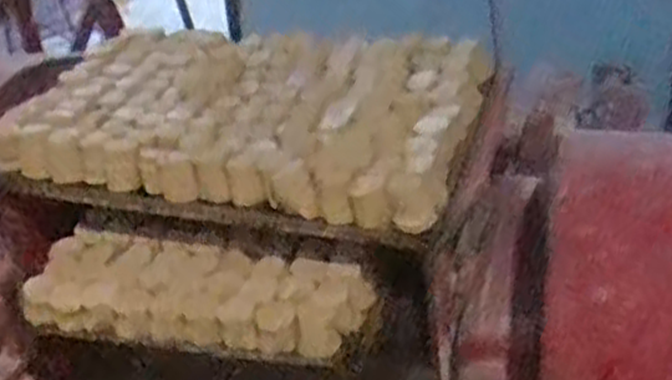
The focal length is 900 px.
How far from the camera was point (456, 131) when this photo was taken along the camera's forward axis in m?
0.850

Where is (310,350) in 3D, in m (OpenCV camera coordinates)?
(-0.022, 0.136, 0.762)

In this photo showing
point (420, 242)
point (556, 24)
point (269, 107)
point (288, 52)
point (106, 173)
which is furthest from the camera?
point (556, 24)

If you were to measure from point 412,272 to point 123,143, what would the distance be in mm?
303

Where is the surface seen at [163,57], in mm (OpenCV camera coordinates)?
(-198, -152, 1036)

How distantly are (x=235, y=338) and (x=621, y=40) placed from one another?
0.710 metres

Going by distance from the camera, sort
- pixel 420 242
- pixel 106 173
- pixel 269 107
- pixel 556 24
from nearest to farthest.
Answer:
pixel 420 242, pixel 106 173, pixel 269 107, pixel 556 24

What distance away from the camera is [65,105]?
0.946 meters

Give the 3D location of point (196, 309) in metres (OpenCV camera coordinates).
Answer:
(-0.122, 0.104, 0.780)

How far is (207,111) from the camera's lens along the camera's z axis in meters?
0.924

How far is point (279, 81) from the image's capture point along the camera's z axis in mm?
987

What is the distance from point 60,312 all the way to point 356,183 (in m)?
0.290

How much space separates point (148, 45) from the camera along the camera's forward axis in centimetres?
108.3

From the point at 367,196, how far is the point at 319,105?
18.2cm

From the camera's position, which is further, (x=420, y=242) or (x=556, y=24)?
(x=556, y=24)

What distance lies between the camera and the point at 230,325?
77.1 cm

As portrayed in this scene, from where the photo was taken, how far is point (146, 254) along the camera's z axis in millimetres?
866

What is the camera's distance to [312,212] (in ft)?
2.577

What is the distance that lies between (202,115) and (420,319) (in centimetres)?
30.2

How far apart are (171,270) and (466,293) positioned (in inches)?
10.78

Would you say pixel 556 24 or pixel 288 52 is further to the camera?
pixel 556 24

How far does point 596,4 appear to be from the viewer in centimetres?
114.3

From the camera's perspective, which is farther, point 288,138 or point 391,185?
point 288,138
